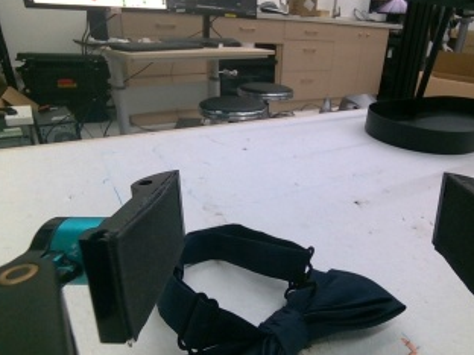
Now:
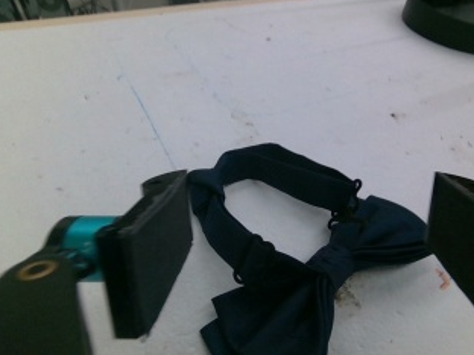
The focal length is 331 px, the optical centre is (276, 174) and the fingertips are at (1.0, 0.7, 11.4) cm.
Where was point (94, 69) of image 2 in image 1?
[84, 175]
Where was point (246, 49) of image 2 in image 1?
[224, 157]
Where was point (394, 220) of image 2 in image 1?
[351, 287]
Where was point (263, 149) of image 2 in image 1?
[226, 229]
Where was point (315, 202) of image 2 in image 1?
[272, 274]
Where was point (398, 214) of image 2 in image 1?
[357, 282]
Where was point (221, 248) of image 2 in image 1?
[170, 318]
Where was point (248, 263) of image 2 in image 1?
[191, 324]
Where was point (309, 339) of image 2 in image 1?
out of view
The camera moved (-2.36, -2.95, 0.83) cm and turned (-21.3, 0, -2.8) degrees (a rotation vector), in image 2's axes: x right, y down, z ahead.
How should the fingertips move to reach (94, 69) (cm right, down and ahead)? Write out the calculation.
Match in image 1: (84, 175)
Lens distortion: small
Without the rotation = (84, 175) rotated by (21.3, 0, 2.8) degrees = (72, 36)
Disparity in y = 36 - 69 = -33 px
Pixels from centre = 36 - 174 = -138 px
Depth = (focal length * move down - pixels from centre * move ahead) / disparity = (331 * (-2.95) - (-138) * 0.83) / (-33) = (-976.45 - (-114.54)) / (-33) = -861.91 / (-33) = 26.1 cm
Right of the camera ~ -14.5 cm
Down from the camera ~ -8.4 cm
Offset = (right, down, depth) - fingertips = (-14.5, -8.4, 26.1) - (1.0, 0.7, 11.4) = (-15.5, -9.1, 14.7) cm
If I closed now, would that point be between the fingertips? no
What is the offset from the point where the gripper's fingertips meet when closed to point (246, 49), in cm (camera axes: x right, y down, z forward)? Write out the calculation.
Match in image 1: (224, 157)
Lens distortion: small
Without the rotation = (224, 157) rotated by (21.3, 0, 2.8) degrees = (223, 22)
Disparity in y = 22 - 49 = -27 px
Pixels from centre = 22 - 174 = -152 px
Depth = (focal length * move down - pixels from centre * move ahead) / disparity = (331 * (-2.95) - (-152) * 0.83) / (-27) = (-976.45 - (-126.16)) / (-27) = -850.29 / (-27) = 31.5 cm
Right of the camera = (x - centre x) * depth / focal length = (246 - 276) * 31.5 / 331 = -2.9 cm
Down from the camera = (y - centre y) * depth / focal length = (49 - 174) * 31.5 / 331 = -11.9 cm
Offset = (right, down, depth) - fingertips = (-2.9, -11.9, 31.5) - (1.0, 0.7, 11.4) = (-3.9, -12.6, 20.1) cm
If I closed now, would that point be between the fingertips? no
